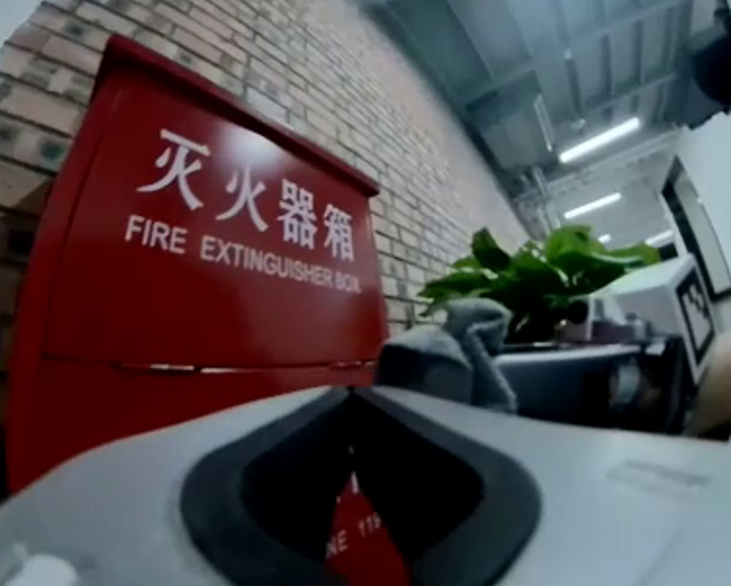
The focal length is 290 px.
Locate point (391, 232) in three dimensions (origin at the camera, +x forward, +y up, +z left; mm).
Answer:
(849, 176, -79)

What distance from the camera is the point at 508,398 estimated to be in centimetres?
11.4

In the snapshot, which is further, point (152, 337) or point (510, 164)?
point (510, 164)

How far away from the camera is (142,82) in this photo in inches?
6.19

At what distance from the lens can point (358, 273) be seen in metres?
0.338

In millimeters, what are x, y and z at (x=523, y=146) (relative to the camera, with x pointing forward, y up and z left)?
(3002, 1647, -1913)

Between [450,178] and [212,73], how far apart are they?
1416 mm

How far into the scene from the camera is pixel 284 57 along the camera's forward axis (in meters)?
0.629

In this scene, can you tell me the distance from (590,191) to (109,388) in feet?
17.352

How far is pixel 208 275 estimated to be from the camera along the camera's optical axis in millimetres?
190

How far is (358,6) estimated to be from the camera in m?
1.348

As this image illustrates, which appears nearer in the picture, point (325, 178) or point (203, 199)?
point (203, 199)

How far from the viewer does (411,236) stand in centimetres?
95.7

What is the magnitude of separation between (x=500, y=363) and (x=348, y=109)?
0.946 meters

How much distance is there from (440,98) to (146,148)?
110.30 inches

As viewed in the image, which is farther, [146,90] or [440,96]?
[440,96]

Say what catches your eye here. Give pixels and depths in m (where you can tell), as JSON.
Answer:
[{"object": "box", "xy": [189, 314], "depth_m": 0.174}, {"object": "cloth", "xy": [455, 351]}]

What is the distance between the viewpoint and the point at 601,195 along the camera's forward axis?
371.5cm
